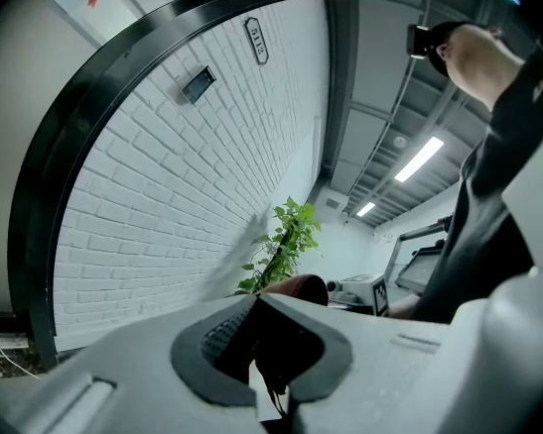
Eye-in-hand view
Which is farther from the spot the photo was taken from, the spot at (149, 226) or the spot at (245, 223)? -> The spot at (245, 223)
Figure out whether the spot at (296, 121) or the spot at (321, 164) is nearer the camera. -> The spot at (296, 121)
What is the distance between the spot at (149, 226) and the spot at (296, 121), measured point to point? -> 1.50 meters
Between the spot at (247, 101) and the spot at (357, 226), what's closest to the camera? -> The spot at (247, 101)
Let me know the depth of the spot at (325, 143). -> 3.23 meters
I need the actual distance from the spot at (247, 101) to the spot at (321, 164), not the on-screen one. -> 3.54 meters
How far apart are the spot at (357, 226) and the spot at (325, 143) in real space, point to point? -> 3.43 meters
